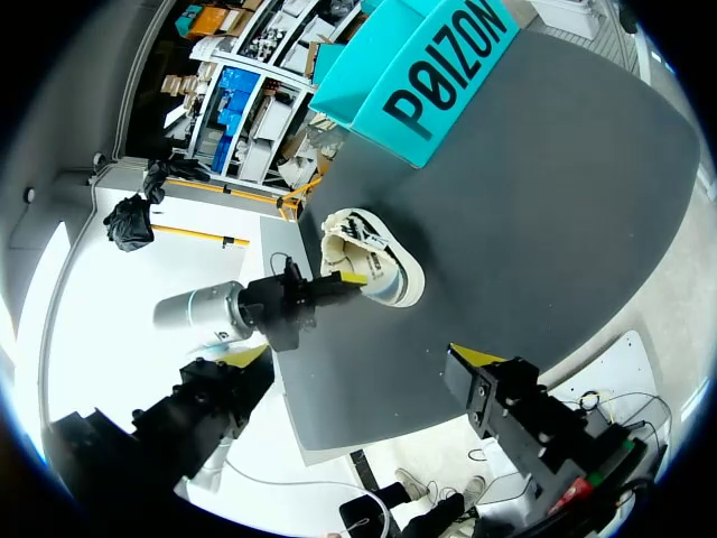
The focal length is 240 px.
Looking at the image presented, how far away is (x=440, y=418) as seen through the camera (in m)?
0.280

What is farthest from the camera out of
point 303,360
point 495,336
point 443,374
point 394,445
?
point 394,445

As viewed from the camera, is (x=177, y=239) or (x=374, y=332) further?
(x=177, y=239)

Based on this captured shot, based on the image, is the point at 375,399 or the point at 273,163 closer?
the point at 375,399

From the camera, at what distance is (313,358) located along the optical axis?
0.584m

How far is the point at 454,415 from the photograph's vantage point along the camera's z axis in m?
0.265

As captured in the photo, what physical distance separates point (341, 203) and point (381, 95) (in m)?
0.327

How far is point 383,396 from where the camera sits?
374 millimetres

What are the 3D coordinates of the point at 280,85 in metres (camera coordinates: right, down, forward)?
(-0.740, -1.678, 1.611)

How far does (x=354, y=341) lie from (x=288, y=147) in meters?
2.482

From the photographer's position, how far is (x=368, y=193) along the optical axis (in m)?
0.486

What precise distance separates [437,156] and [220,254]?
199.3 cm

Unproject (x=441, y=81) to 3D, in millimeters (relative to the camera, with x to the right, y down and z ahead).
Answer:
(124, -281, 258)

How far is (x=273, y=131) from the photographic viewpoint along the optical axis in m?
1.854

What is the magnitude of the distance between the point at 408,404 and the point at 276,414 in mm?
1370

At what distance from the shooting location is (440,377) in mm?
296

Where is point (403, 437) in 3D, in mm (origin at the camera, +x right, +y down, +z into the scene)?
(276, 1085, 1183)

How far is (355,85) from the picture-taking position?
447 mm

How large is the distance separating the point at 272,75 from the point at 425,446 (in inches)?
113.68

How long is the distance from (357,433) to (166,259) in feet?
6.381

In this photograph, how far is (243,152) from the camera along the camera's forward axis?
191.5 cm

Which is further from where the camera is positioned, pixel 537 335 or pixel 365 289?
pixel 365 289

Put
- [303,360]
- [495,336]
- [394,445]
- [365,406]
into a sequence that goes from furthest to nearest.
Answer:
[394,445]
[303,360]
[365,406]
[495,336]
